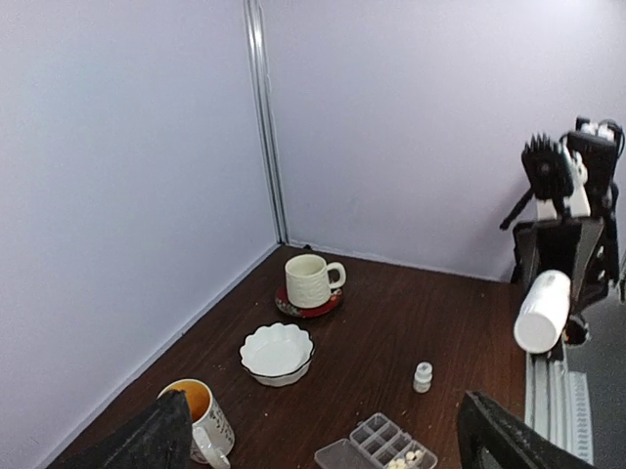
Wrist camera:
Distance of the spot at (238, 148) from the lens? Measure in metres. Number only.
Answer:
0.835
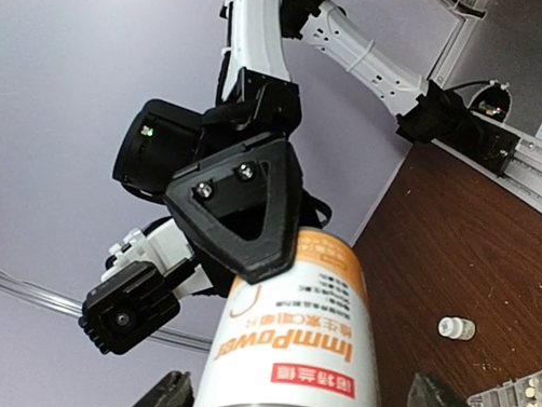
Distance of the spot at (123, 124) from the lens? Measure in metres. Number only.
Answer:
0.657
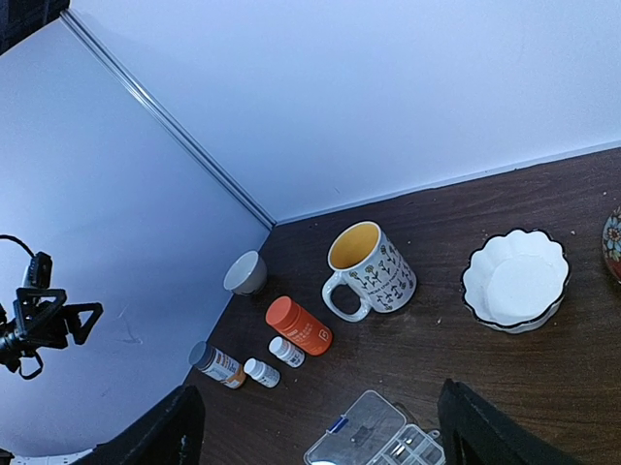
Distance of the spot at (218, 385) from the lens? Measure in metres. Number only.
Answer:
0.619
